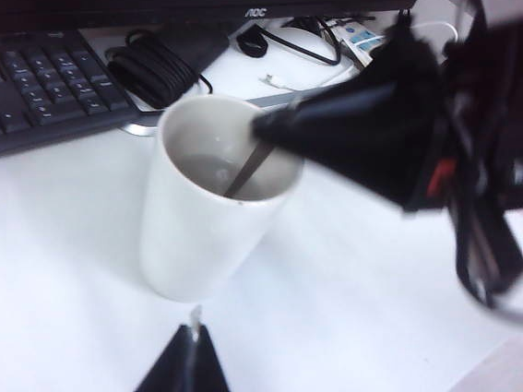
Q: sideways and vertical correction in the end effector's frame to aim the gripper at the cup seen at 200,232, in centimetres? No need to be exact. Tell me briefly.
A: Move 1 cm left and 5 cm down.
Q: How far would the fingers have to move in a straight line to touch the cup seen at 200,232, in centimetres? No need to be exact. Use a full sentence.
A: The straight-line distance between the gripper tips and the cup seen at 200,232 is 12 cm.
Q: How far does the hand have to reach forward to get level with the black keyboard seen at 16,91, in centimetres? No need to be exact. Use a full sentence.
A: For the fingertips to be even with the black keyboard seen at 16,91, the arm must advance 26 cm.
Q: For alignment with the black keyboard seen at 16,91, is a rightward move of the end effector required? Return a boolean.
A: False
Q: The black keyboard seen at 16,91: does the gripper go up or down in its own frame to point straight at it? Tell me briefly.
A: Move the gripper down.
